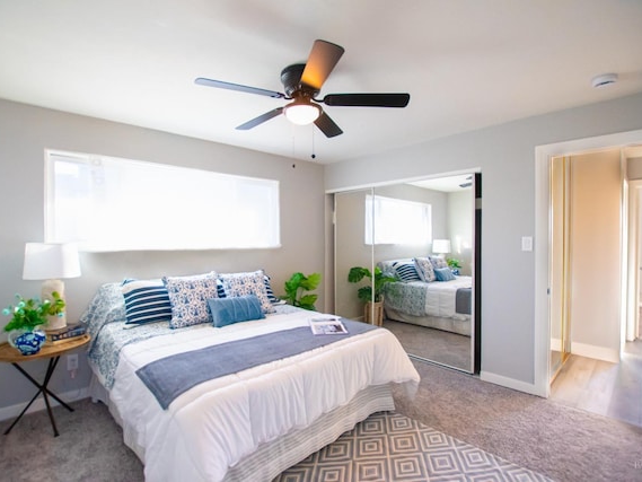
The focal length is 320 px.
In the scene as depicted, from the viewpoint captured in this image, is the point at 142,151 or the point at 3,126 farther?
the point at 142,151

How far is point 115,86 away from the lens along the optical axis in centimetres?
219

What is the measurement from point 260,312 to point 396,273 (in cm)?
191

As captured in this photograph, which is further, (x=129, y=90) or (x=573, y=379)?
(x=573, y=379)

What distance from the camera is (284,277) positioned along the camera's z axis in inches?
164

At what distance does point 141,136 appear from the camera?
3.00m

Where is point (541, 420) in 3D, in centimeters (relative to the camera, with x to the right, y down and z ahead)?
(164, 134, 242)

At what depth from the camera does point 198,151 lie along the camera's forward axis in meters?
3.39

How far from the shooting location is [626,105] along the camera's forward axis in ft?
7.98

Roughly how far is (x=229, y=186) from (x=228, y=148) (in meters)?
0.44

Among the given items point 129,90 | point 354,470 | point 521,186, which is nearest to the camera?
point 354,470

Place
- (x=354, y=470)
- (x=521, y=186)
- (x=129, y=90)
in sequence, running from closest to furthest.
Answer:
1. (x=354, y=470)
2. (x=129, y=90)
3. (x=521, y=186)

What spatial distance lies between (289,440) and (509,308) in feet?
7.48

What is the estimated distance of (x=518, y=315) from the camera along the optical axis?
2.91 meters

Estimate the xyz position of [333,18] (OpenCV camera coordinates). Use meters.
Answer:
(0.06, -1.08, 1.55)

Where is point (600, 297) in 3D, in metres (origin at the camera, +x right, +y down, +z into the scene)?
(3.11, 0.63, 3.62)

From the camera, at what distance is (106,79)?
6.87 ft

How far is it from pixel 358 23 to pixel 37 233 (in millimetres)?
2815

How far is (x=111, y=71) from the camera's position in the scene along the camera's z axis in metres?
2.00

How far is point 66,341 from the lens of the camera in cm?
230

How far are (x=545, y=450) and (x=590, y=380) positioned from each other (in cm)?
151

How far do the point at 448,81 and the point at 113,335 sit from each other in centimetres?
299
